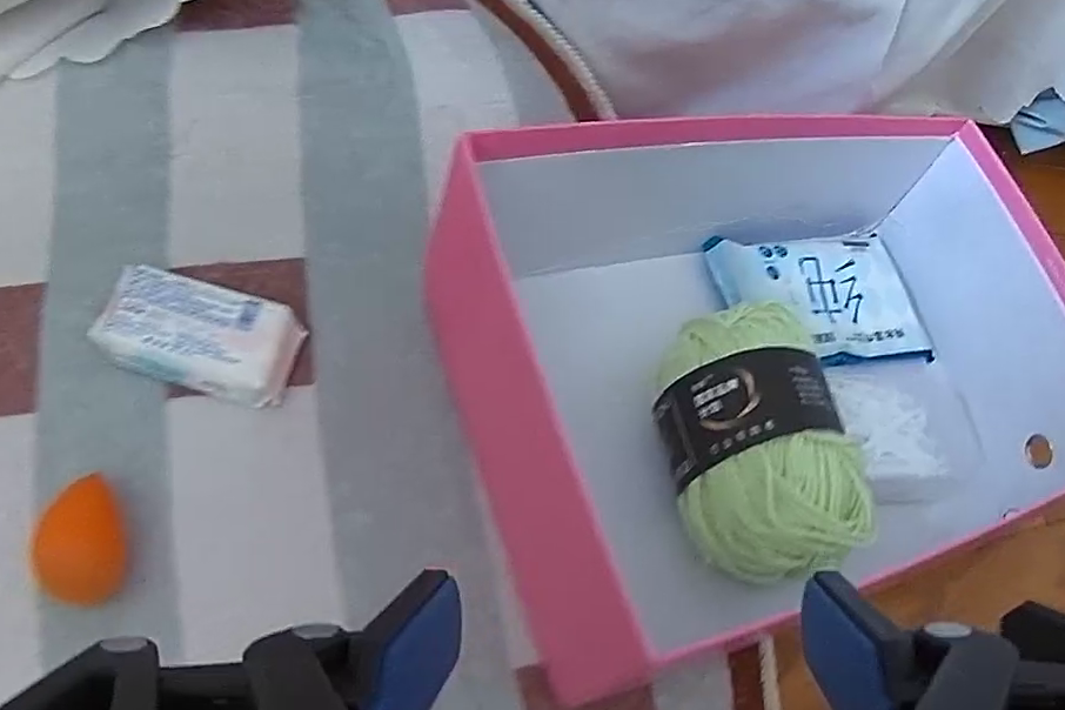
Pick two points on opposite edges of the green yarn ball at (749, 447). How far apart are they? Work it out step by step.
True span ~ 7.4 cm
Endpoints: (670, 472), (840, 420)
Apparent span = sqrt((840 - 670)**2 + (472 - 420)**2) = 178 px
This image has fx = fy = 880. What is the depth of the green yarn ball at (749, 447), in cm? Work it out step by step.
Depth = focal length * true span / apparent span = 880 * 7.4 / 178 = 36.6 cm
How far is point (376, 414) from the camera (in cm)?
37.6
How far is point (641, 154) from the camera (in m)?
0.365
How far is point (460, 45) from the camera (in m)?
0.413
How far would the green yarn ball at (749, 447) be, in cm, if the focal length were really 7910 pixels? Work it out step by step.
Depth = focal length * true span / apparent span = 7910 * 7.4 / 178 = 328.8 cm
